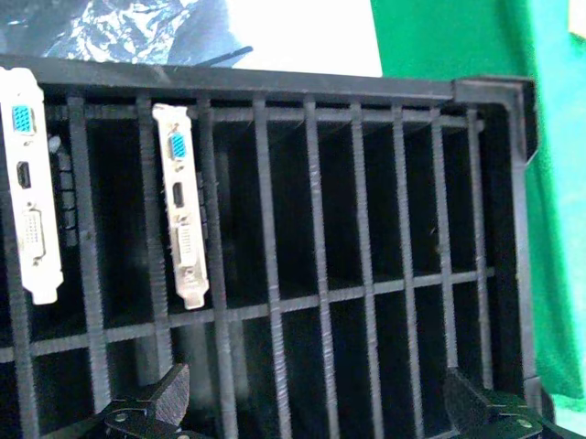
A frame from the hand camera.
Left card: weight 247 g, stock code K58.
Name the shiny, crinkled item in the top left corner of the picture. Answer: A plastic bag
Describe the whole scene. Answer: A black container divided into narrow slots holds two cards with silvery metal brackets, each with a blue video port near the top. Bright green material lies to the right, and a shiny plastic bag sits behind the container at the top left. Parts of a dark gripper show along the bottom edge.
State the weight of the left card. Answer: 247 g
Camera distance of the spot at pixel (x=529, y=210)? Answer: About 60.6cm.
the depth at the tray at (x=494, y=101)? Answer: The depth is 29.4cm.
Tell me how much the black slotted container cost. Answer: The photo can't show what the container cost, so I can't tell.
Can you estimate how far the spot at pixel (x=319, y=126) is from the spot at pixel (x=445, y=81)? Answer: I get 10.4cm.
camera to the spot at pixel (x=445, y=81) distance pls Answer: That's 27.8cm.
